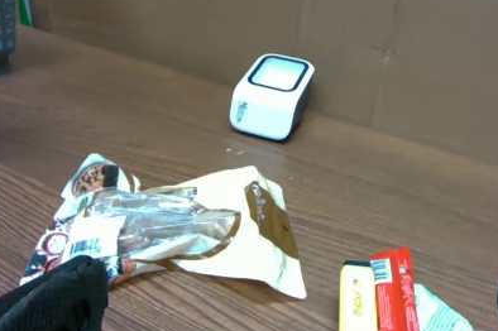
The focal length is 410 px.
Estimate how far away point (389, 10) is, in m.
0.586
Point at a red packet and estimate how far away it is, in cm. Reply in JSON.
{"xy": [391, 262], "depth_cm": 32.7}
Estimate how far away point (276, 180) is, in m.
0.477
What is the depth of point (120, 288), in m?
0.310
